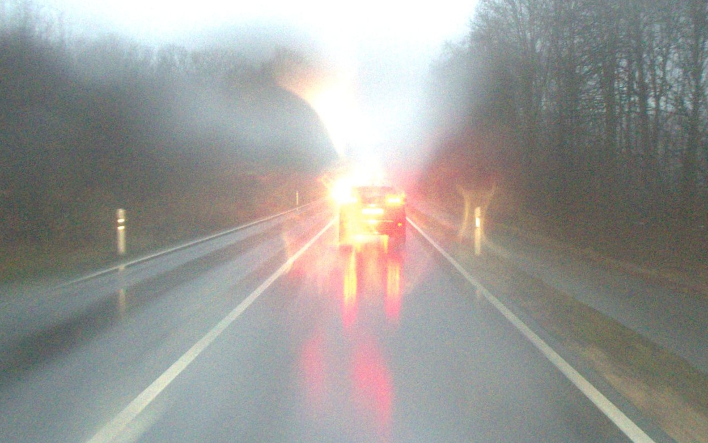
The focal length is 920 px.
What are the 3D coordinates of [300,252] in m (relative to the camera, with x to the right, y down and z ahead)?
(-1.17, 0.65, 20.32)

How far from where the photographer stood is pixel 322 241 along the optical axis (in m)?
22.8

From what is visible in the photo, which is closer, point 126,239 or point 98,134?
point 126,239

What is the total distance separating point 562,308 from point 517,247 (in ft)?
29.9

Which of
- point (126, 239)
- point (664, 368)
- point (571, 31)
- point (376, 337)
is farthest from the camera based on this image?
point (571, 31)

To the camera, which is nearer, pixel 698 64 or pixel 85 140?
pixel 698 64

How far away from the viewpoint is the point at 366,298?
22731 millimetres

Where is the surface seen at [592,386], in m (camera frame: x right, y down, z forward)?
(1.85, 1.22, 7.10)

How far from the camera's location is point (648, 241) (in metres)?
32.7

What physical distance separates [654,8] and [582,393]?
28720mm

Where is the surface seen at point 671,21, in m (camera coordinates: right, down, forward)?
(11.70, -7.02, 33.01)

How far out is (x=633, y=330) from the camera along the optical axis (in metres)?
10.2

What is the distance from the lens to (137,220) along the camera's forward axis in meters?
21.2

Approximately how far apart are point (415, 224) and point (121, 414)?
661 inches

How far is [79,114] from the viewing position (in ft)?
120

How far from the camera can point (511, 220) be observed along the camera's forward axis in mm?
20943

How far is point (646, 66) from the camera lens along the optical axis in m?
33.0

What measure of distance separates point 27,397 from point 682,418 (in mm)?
4754

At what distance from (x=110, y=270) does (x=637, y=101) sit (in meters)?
20.7

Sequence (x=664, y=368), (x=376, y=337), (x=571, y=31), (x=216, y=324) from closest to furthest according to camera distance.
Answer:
(x=664, y=368), (x=216, y=324), (x=376, y=337), (x=571, y=31)

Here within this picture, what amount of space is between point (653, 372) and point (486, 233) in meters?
13.2

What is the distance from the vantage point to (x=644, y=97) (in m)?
31.3

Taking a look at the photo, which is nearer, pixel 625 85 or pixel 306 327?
pixel 306 327
